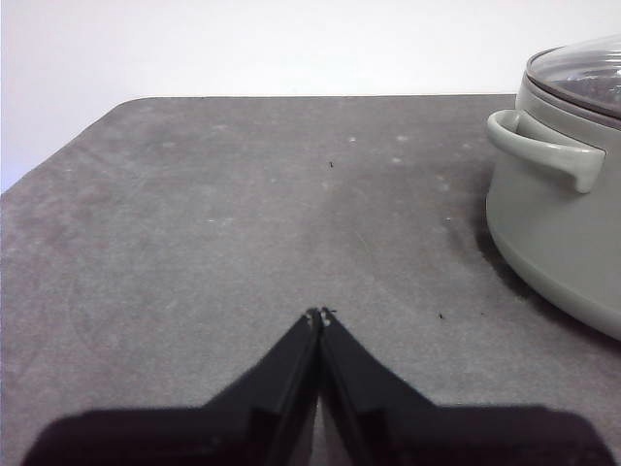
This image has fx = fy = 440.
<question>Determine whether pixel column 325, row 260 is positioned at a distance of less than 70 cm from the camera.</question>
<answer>Yes</answer>
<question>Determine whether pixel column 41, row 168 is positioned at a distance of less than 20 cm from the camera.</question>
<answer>No</answer>
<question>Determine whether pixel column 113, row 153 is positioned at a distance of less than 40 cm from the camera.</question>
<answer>No</answer>
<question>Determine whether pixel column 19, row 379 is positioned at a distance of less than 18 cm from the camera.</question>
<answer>No</answer>
